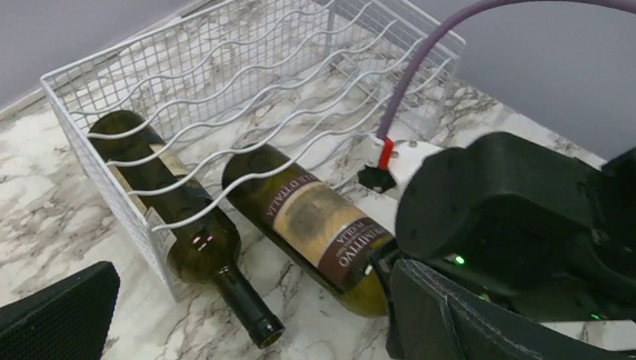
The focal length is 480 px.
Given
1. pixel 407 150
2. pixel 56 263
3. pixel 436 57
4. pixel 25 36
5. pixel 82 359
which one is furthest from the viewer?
pixel 436 57

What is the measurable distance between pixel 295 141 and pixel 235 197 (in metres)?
0.166

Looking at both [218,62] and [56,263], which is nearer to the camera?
[56,263]

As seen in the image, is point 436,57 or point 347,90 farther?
point 436,57

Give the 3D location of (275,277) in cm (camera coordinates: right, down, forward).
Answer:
(-4.5, 10.0, 49.0)

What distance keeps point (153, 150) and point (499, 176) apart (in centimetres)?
36.0

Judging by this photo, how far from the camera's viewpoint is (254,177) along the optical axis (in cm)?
44.1

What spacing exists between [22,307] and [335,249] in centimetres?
30.5

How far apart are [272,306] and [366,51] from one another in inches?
16.48

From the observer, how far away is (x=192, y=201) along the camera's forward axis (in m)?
0.450

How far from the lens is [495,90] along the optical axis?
2.408 ft

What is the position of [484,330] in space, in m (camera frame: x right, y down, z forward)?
(0.031, 0.028, 0.091)

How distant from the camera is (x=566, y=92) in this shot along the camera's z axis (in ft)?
2.200

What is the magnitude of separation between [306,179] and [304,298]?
12.6 cm

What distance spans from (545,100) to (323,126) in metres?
0.314

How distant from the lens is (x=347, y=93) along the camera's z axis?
66.7cm

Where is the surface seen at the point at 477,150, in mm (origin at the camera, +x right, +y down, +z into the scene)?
(70, -13, 222)

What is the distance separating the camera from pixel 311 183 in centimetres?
43.4

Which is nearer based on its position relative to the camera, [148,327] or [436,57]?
[148,327]

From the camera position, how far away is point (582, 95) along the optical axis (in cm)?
65.8

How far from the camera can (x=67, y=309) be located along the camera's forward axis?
0.346 feet

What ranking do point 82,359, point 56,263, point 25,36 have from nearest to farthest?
point 82,359 → point 56,263 → point 25,36

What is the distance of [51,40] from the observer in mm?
616
